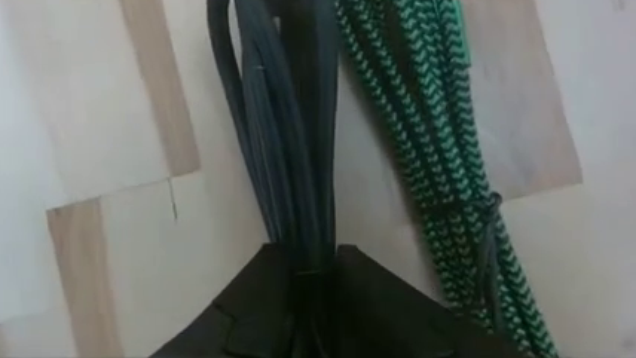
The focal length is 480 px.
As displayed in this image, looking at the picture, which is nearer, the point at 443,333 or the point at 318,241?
the point at 443,333

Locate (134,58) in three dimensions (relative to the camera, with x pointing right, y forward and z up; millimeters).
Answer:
(-47, 120, 31)

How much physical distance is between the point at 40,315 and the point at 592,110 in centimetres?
14.7

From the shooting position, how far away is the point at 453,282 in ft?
0.374

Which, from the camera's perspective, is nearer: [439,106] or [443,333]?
[443,333]

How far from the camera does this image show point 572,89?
0.404 feet

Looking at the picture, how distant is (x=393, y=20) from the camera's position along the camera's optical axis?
0.356ft

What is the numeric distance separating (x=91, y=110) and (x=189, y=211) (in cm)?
3.7

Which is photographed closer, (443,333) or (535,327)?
(443,333)

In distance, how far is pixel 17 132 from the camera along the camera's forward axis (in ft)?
0.389

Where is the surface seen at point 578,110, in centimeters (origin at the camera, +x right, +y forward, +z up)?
(6.2, 12.3, 1.6)

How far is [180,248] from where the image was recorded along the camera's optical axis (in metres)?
0.120

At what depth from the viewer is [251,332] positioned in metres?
0.066

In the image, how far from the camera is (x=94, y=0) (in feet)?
0.392

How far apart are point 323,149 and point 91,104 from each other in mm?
63

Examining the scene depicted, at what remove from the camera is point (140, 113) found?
0.120m
